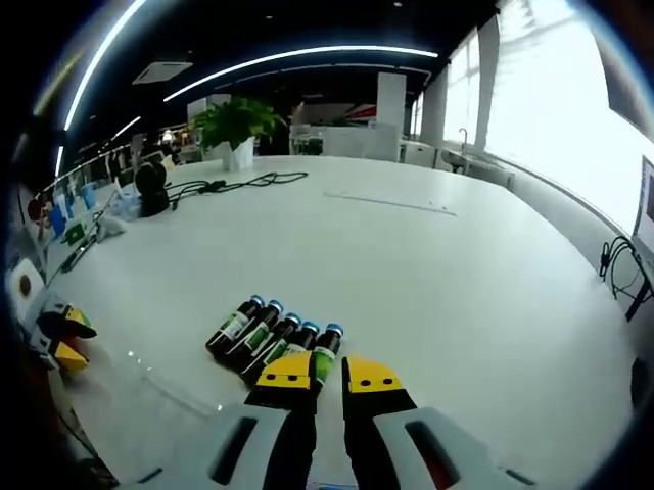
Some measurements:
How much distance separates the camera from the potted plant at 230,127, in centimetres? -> approximately 62.4 centimetres
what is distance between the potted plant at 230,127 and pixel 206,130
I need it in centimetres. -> approximately 9.1 centimetres
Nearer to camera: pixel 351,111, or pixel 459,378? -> pixel 459,378
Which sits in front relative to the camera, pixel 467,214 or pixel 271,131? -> pixel 467,214
